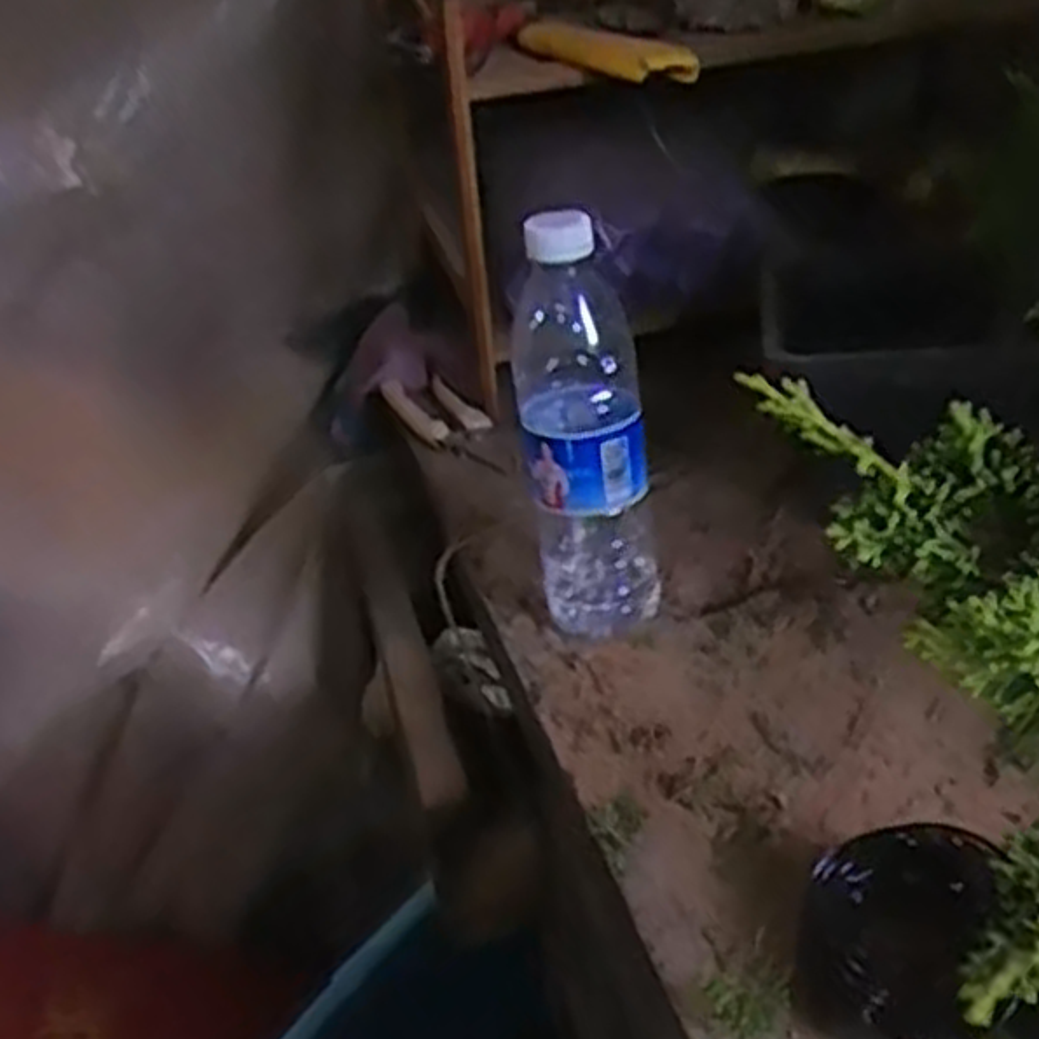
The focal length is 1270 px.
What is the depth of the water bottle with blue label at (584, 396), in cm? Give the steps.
Opposite edges: (554, 210), (608, 636)
True span ≈ 21.1 cm
Span in pixels = √((608 − 554)² + (636 − 210)²) = 429 px
Distance from the camera = focal length × true span / span in pixels = 1270 × 21.1 / 429 = 62.5 cm
